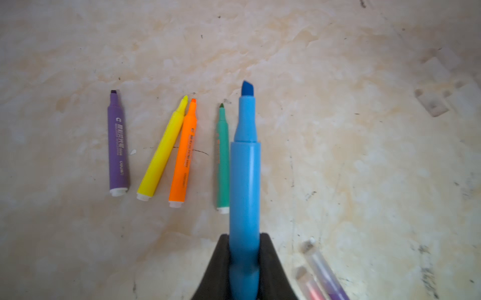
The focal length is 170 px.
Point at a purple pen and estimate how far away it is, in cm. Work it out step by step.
Position in the image: (117, 151)
Opposite edges: (116, 93), (119, 195)
Apparent span = √((119 − 116)² + (195 − 93)²) = 102 px
Actual span ≈ 11.7 cm
Distance from the camera = focal length × actual span ÷ apparent span = 170 × 11.7 ÷ 102 = 19.5 cm
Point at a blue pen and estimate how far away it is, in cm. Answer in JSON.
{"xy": [244, 236], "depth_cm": 6.9}
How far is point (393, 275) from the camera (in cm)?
17.6
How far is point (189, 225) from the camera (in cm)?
17.7
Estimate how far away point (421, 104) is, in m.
0.25
